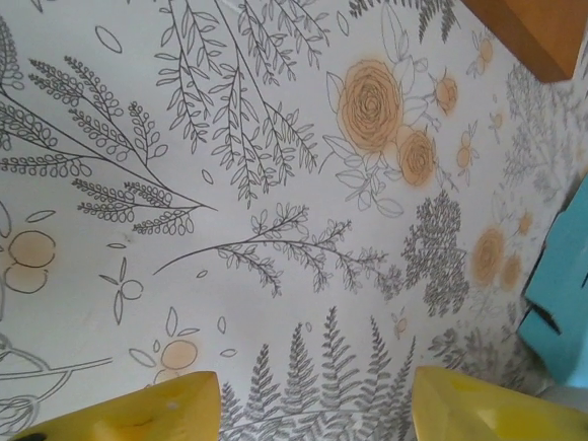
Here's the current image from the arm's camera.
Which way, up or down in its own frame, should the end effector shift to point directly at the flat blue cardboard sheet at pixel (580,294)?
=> down
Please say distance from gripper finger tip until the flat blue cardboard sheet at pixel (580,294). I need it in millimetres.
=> 336
